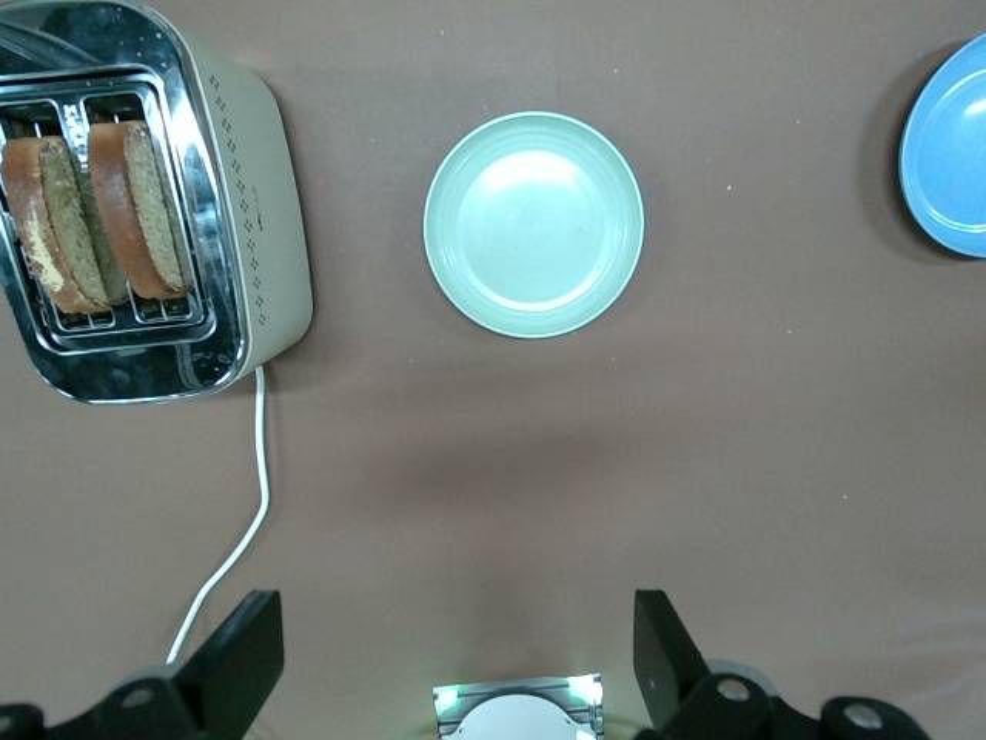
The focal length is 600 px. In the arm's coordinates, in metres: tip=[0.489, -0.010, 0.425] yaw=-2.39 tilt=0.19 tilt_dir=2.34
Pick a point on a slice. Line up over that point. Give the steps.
Slice: at (125, 173)
Spot straight below the gripper: (484, 321)
Error right in the image ≈ -0.197 m
Error up in the image ≈ 0.127 m
Image right, in the arm's axes = (cos(yaw), sin(yaw)) = (cos(-2.39), sin(-2.39)) = (-0.731, -0.683)
Image up, in the arm's axes = (-sin(yaw), cos(yaw)) = (0.683, -0.731)
Move = error right × image right + error up × image up = -0.197 × (-0.731, -0.683) + 0.127 × (0.683, -0.731) = (0.231, 0.042) m
New position = tip + move = (0.489, -0.010) + (0.231, 0.042) = (0.720, 0.032) m
Length of the move = √(0.231² + 0.042²) = 0.235 m
Lined up to begin with (within 0.02 m)? 0.235 ≥ 0.02, so no
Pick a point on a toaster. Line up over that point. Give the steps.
Toaster: at (80, 62)
Spot straight below the gripper: (484, 321)
Error right in the image ≈ -0.233 m
Error up in the image ≈ 0.192 m
Image right, in the arm's axes = (cos(yaw), sin(yaw)) = (cos(-2.39), sin(-2.39)) = (-0.731, -0.683)
Image up, in the arm's axes = (-sin(yaw), cos(yaw)) = (0.683, -0.731)
Move = error right × image right + error up × image up = -0.233 × (-0.731, -0.683) + 0.192 × (0.683, -0.731) = (0.301, 0.019) m
New position = tip + move = (0.489, -0.010) + (0.301, 0.019) = (0.790, 0.009) m
Length of the move = √(0.301² + 0.019²) = 0.302 m
Lined up to begin with (within 0.02 m)? 0.302 ≥ 0.02, so no
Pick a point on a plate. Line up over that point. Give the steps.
Plate: at (535, 207)
Spot straight below the gripper: (484, 321)
Error right in the image ≈ 0.049 m
Error up in the image ≈ 0.102 m
Image right, in the arm's axes = (cos(yaw), sin(yaw)) = (cos(-2.39), sin(-2.39)) = (-0.731, -0.683)
Image up, in the arm's axes = (-sin(yaw), cos(yaw)) = (0.683, -0.731)
Move = error right × image right + error up × image up = 0.049 × (-0.731, -0.683) + 0.102 × (0.683, -0.731) = (0.034, -0.108) m
New position = tip + move = (0.489, -0.010) + (0.034, -0.108) = (0.523, -0.118) m
Length of the move = √(0.034² + (-0.108)²) = 0.113 m
Lined up to begin with (within 0.02 m)? 0.113 ≥ 0.02, so no
